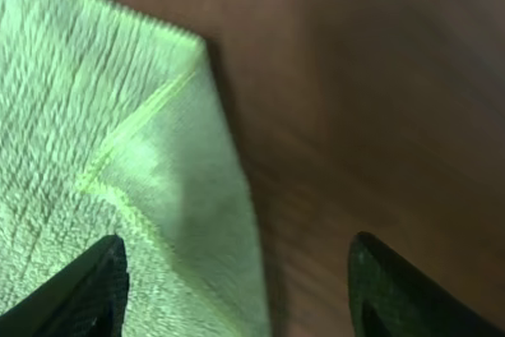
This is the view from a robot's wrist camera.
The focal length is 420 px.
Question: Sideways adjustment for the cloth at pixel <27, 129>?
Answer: Centering the tool tip on the cloth at pixel <27, 129> calls for a sideways translation of 2.8 inches to the left.

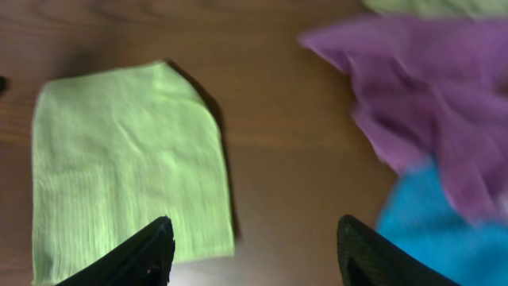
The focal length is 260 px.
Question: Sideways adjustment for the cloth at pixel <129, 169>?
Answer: Centering the tool tip on the cloth at pixel <129, 169> calls for a sideways translation of 7.3 inches to the left.

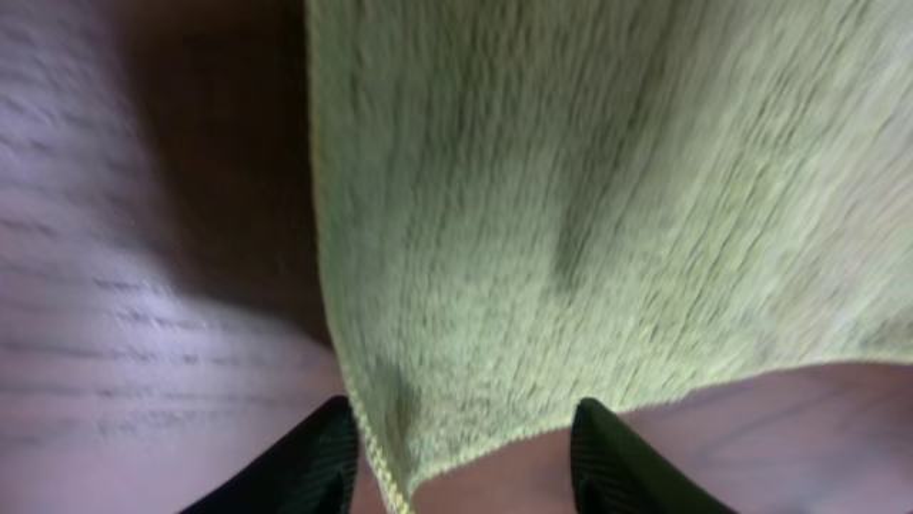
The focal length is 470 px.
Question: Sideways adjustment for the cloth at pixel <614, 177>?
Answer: Centering the tool tip on the cloth at pixel <614, 177> calls for a sideways translation of 1.4 inches to the right.

